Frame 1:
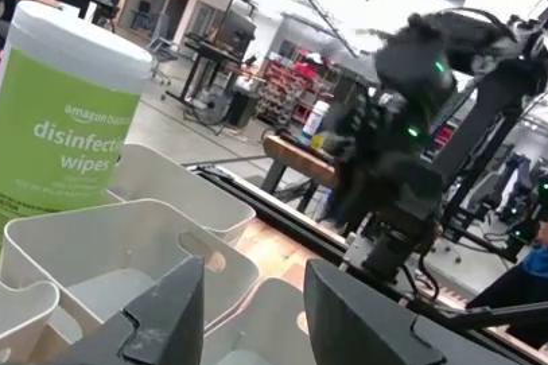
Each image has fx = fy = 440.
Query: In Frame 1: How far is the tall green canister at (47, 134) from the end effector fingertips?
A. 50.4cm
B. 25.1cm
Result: B
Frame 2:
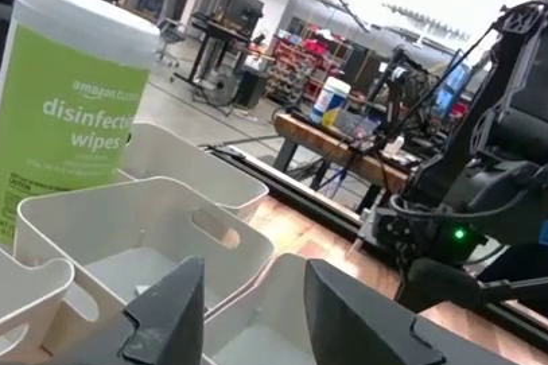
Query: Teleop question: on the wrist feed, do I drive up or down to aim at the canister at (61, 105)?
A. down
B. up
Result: B
